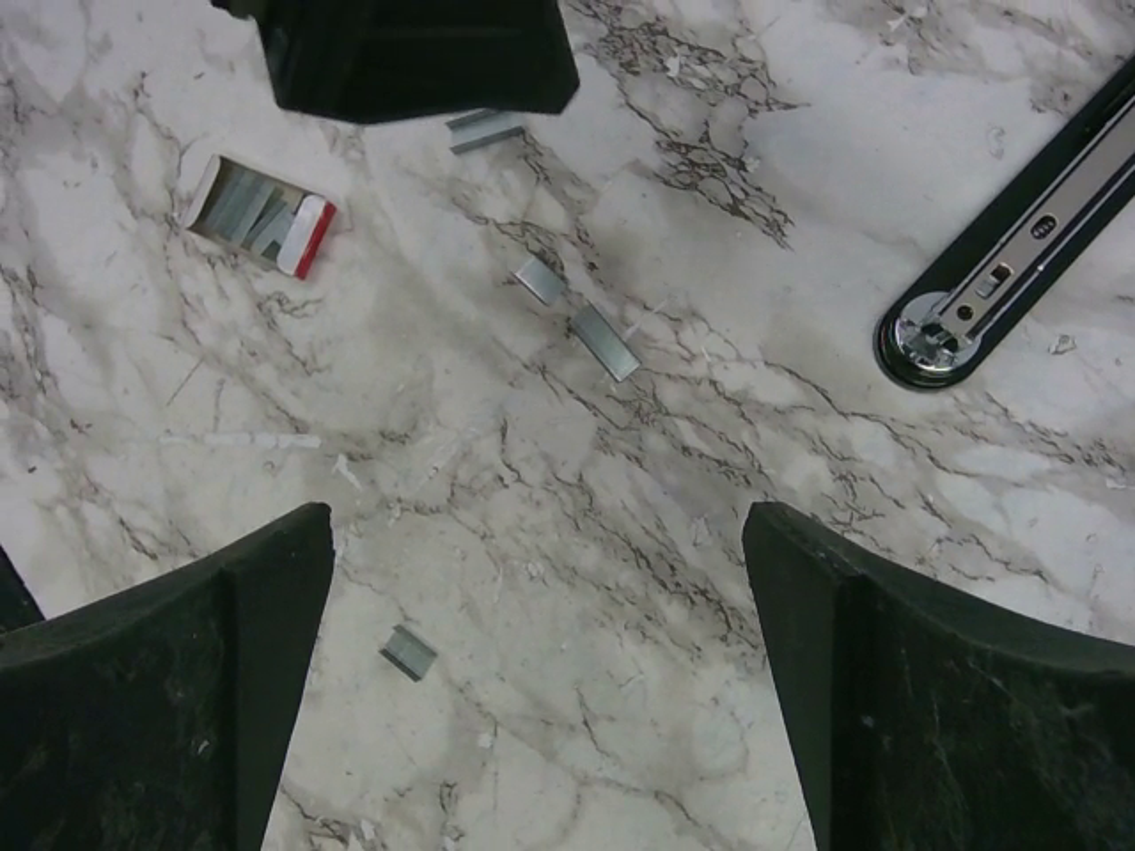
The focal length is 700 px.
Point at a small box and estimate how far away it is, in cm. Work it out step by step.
Location: (254, 213)
Opposite edges: (242, 254), (276, 178)
Size in pixels = √((276 − 242)² + (254 − 178)²) = 83 px
Actual size ≈ 4.0 cm
Distance = focal length × actual size ÷ size in pixels = 700 × 4.0 ÷ 83 = 33.7 cm
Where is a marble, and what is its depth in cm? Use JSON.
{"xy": [758, 167], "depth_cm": 27.7}
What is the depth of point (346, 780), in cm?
29.9
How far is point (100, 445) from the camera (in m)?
0.348
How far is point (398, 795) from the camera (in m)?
0.293
